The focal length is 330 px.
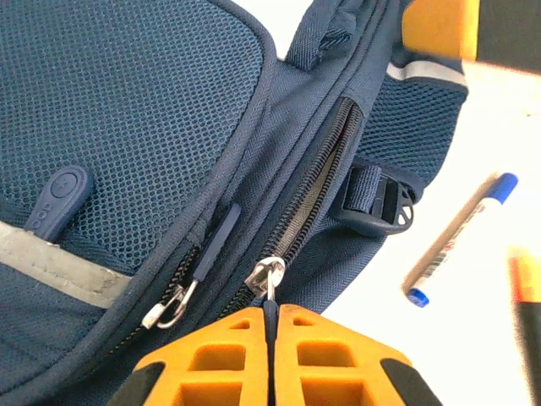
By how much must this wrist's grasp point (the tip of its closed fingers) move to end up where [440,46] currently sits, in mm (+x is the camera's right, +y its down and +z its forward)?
(67, -95, 33)

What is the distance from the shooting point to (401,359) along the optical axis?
6.3 centimetres

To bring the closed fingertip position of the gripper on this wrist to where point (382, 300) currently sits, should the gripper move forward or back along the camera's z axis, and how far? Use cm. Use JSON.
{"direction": "forward", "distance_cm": 12.0}

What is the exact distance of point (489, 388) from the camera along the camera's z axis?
0.21 m

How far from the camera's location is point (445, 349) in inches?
8.43

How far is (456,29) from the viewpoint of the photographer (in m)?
0.12

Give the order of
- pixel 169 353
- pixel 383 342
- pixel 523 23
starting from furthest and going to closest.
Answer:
pixel 383 342, pixel 523 23, pixel 169 353

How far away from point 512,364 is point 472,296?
0.166 ft

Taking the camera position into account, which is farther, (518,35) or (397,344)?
(397,344)

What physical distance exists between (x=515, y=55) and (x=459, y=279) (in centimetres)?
16.8

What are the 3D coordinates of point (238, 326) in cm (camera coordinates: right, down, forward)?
(-0.7, 3.1, 8.0)

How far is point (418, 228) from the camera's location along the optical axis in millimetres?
234

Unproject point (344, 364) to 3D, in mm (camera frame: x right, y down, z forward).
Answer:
(17, 35, 71)

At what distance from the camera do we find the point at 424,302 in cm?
21.0

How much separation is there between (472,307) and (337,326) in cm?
20.2

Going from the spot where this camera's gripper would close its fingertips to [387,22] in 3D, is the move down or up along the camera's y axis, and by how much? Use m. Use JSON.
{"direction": "up", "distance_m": 0.120}

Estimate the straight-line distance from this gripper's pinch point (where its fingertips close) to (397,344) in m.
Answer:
0.15

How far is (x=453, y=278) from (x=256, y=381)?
21.9 centimetres

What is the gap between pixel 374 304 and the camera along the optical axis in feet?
0.69

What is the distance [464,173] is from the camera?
258 millimetres

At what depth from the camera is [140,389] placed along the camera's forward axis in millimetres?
56

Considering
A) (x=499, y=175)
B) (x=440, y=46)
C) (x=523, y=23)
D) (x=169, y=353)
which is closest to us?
(x=169, y=353)

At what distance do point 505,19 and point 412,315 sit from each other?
174mm

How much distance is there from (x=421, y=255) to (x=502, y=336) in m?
0.08

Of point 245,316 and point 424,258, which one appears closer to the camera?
point 245,316

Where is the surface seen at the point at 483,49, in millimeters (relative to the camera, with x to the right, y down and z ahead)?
(76, -53, 115)

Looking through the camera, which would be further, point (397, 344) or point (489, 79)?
point (489, 79)
